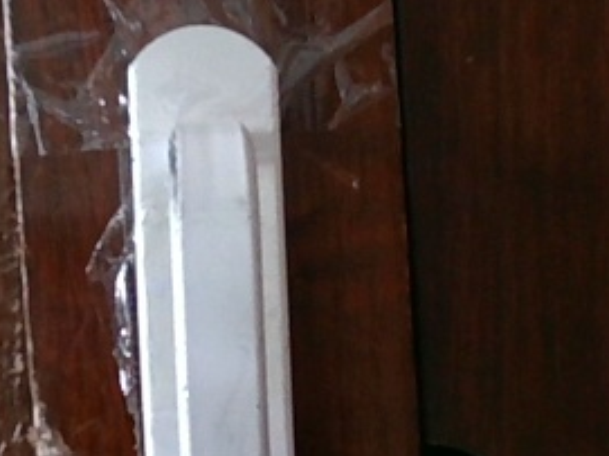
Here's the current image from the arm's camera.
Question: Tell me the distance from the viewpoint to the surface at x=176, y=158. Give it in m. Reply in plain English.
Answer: The camera is separated from the surface at x=176, y=158 by 0.154 m.

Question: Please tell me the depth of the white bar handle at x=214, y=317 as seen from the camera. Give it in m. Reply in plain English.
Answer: The camera sees the white bar handle at x=214, y=317 at a depth of 0.147 m.

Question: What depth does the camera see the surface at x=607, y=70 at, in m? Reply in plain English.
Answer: The surface at x=607, y=70 has a depth from the camera of 0.204 m.

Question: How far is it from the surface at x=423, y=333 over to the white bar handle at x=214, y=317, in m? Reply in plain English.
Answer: Taking depth into account, the surface at x=423, y=333 and the white bar handle at x=214, y=317 are 0.066 m apart.

